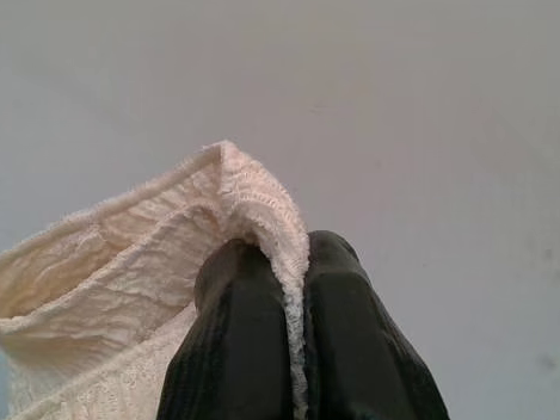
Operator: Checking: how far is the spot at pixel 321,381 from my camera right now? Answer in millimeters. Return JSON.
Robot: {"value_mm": 62}
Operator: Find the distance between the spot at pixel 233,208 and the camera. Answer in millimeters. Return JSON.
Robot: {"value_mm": 85}
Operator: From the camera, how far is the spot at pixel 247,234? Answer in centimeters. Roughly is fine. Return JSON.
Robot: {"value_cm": 8}
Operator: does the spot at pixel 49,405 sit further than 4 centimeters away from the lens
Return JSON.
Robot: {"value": true}
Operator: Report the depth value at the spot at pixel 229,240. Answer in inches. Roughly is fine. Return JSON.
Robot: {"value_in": 3}
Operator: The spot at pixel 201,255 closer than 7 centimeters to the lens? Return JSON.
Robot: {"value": false}
